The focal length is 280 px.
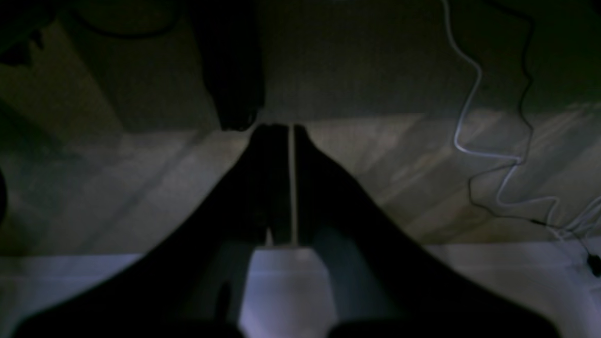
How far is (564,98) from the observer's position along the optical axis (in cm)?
71.7

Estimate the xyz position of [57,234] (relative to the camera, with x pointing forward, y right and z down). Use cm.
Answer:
(100.2, -89.4, 23.9)

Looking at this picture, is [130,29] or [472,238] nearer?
[130,29]

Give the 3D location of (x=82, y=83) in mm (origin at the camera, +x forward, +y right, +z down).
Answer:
(599, -479, -188)

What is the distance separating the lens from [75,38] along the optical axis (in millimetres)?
534

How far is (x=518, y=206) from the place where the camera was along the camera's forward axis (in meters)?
1.036

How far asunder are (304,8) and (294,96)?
0.189m

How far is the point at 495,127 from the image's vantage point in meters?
0.773

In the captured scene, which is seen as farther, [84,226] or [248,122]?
[84,226]

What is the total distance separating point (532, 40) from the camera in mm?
603

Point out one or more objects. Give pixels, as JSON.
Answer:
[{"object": "white cable", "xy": [464, 110]}]

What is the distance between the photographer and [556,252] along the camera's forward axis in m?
1.335

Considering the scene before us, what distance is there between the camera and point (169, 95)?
634mm

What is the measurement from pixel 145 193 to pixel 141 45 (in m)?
0.482

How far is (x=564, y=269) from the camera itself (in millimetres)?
1310

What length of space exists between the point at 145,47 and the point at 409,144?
67.5 cm

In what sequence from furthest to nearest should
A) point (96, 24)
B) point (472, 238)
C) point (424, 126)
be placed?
1. point (472, 238)
2. point (424, 126)
3. point (96, 24)

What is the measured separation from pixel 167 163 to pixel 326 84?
48.8cm
